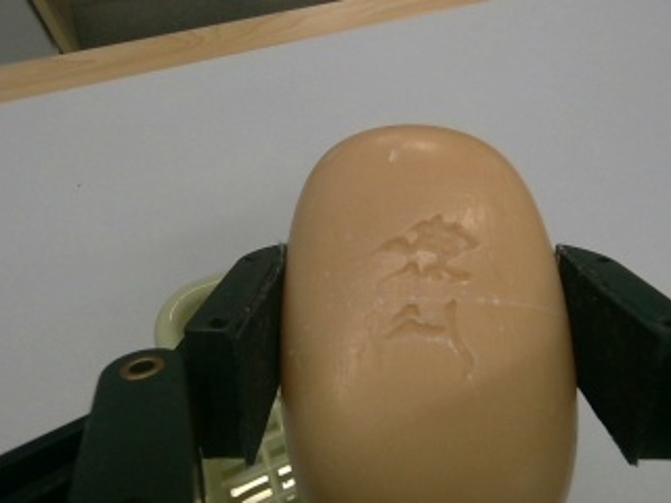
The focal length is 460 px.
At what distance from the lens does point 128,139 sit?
0.281 meters

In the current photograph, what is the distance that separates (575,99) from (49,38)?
39.77 inches

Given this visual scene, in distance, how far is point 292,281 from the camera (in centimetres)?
8.8

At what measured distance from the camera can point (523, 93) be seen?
303 mm

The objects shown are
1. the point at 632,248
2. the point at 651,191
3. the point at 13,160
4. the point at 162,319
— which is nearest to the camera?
the point at 162,319

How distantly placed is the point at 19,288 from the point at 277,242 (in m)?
0.121

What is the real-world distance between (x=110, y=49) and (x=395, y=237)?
1.217 feet

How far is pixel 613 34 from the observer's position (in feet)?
1.133

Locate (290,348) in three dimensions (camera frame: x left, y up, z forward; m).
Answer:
(0.008, -0.018, 0.083)

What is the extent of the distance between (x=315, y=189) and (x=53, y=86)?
0.325 metres

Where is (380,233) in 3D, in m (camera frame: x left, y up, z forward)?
(-0.008, 0.003, 0.083)

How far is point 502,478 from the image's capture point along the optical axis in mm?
69

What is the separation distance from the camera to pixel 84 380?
19.8 centimetres

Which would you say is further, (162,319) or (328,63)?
(328,63)

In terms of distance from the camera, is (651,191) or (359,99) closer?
(651,191)

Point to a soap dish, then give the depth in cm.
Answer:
(231, 476), 16.3 cm

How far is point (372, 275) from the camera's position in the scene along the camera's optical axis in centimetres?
8.0

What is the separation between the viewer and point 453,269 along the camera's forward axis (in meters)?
0.079
